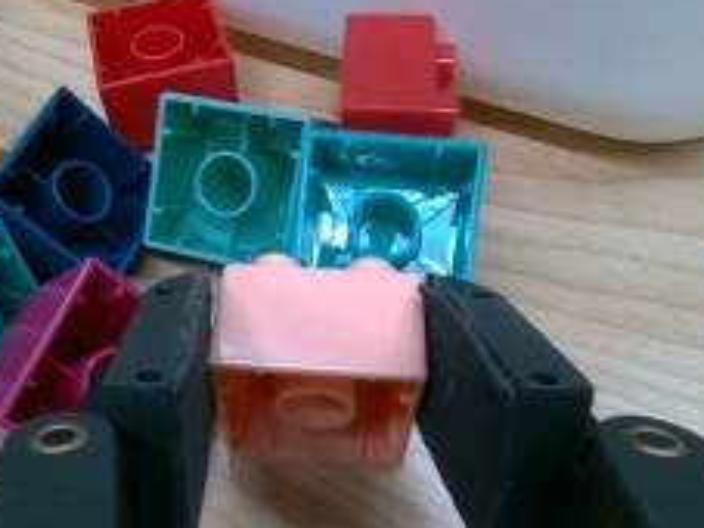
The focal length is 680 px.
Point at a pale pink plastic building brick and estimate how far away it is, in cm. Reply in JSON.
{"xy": [314, 349], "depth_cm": 9.1}
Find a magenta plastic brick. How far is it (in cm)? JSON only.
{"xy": [60, 340], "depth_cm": 11.6}
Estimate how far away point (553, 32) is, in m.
0.135
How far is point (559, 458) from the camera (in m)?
0.072
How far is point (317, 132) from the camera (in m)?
0.128
